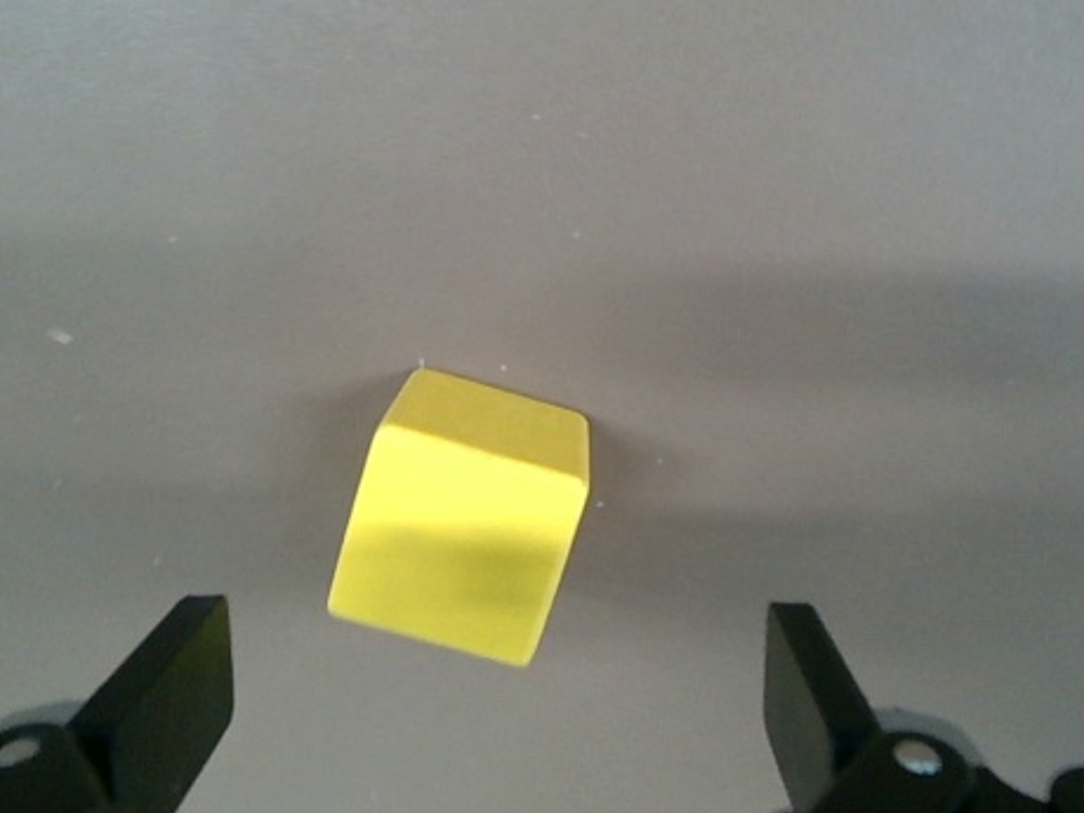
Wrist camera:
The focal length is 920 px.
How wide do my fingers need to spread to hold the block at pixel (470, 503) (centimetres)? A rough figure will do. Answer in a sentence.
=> From the image, the width of the block at pixel (470, 503) is estimated at 5 centimetres.
